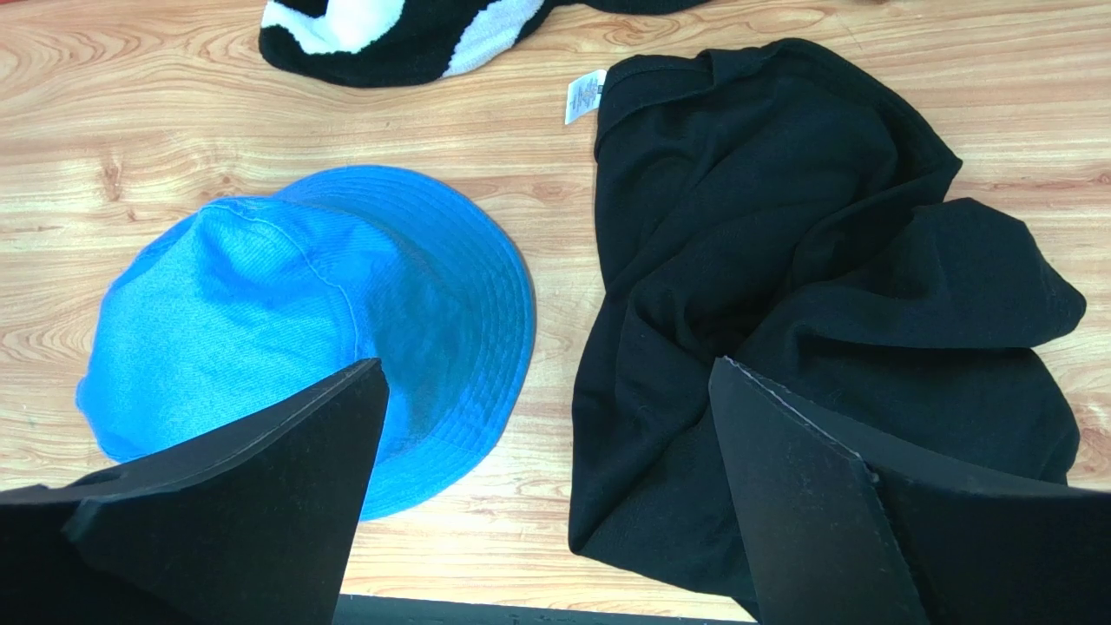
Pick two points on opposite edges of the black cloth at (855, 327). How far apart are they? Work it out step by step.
Actual size ≈ 22.3 cm
Endpoints: (598, 316), (1056, 337)
Size in pixels = √((1056 - 598)² + (337 - 316)²) = 458 px
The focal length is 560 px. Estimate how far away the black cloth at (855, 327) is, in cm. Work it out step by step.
Depth = focal length × actual size / size in pixels = 560 × 22.3 / 458 = 27.3 cm
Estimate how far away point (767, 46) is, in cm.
31.0
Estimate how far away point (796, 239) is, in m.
0.281
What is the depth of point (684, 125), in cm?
30.2
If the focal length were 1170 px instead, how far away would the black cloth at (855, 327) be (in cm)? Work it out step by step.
Depth = focal length × actual size / size in pixels = 1170 × 22.3 / 458 = 57.0 cm
